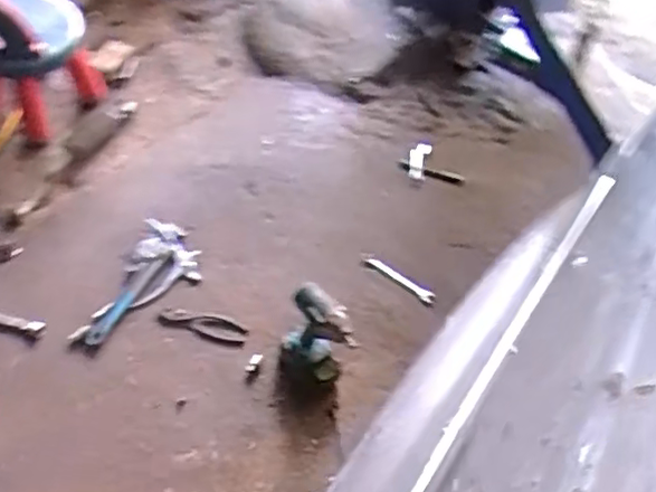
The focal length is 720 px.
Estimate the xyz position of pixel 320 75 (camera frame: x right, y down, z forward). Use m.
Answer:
(-0.026, -0.547, 2.348)

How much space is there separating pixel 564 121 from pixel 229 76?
3.816 feet

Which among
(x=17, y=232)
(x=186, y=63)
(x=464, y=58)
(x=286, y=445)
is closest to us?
(x=286, y=445)

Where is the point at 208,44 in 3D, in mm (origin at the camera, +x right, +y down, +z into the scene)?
(-444, -746, 2684)

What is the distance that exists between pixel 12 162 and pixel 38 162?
9.7cm

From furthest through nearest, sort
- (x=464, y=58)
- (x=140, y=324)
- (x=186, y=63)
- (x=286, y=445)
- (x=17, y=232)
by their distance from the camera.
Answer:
1. (x=186, y=63)
2. (x=464, y=58)
3. (x=17, y=232)
4. (x=140, y=324)
5. (x=286, y=445)

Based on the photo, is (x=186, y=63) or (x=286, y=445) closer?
(x=286, y=445)

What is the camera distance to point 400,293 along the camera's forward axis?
1.84 m

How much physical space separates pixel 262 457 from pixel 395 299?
0.55 m

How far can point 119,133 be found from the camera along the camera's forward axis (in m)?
2.26

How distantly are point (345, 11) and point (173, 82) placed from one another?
0.61 m

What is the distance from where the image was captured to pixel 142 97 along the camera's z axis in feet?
7.76

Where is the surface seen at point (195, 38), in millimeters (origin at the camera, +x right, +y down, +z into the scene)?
(-499, -775, 2713)

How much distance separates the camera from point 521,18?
2272 mm

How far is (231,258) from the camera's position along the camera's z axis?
183.8 centimetres

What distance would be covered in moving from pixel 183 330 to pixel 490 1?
4.460 feet

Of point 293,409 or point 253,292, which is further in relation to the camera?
point 253,292

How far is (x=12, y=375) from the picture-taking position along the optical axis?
5.220 ft

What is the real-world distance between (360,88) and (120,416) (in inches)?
49.14

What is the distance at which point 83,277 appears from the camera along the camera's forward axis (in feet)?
5.81

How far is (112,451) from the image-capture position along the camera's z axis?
59.58 inches

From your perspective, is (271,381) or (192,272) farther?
(192,272)

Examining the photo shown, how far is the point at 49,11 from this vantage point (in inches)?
82.45
